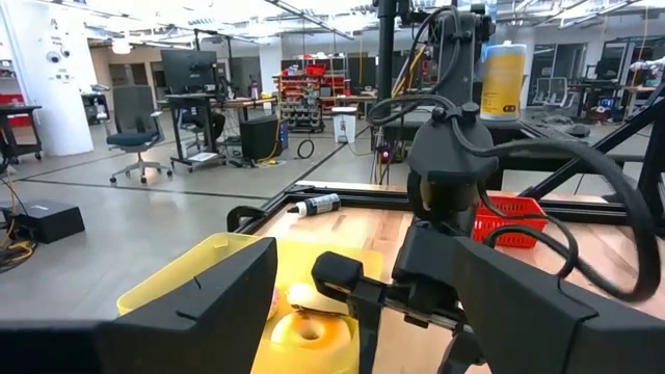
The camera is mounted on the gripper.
**The yellow tray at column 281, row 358 within 5 inches of the fingers' ends?**
no

**Left of the end effector or right of it, where's the orange doughnut at column 317, row 331?**
left

**how far do the fingers have to go forward to get to the orange doughnut at column 317, row 331
A rough figure will do.**
7 inches

